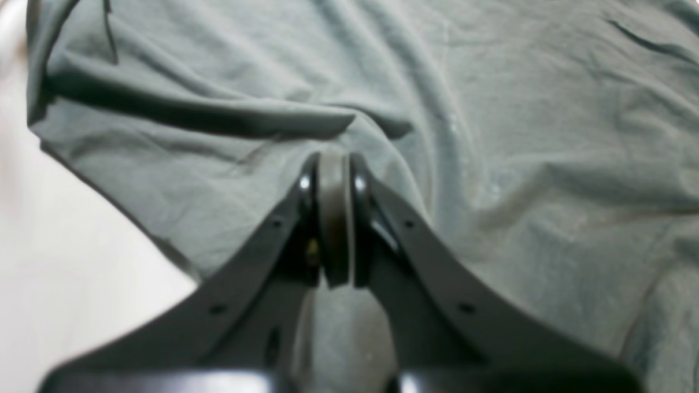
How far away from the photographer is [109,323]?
0.164 m

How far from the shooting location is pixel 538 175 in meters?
0.194

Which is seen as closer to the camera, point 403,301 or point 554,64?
point 403,301

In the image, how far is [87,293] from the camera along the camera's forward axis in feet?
0.552

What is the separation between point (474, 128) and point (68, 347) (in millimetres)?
261

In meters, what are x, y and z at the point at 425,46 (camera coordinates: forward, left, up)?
(0.219, -0.052, 0.103)

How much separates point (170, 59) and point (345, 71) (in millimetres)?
115

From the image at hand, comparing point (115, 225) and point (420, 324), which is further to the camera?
point (115, 225)

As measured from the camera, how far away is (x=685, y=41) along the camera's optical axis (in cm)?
23.2

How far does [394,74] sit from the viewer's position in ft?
0.693

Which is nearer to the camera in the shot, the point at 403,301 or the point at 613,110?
the point at 403,301

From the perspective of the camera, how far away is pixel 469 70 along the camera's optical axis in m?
0.217

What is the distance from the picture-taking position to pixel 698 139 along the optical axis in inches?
8.11

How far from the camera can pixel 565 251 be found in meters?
0.181

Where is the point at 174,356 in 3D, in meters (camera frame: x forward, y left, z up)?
(0.046, 0.026, -0.024)

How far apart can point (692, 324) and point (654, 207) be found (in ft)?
0.218

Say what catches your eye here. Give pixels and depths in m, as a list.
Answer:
- t-shirt (495, 106): 0.209 m

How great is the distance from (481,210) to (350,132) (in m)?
0.091
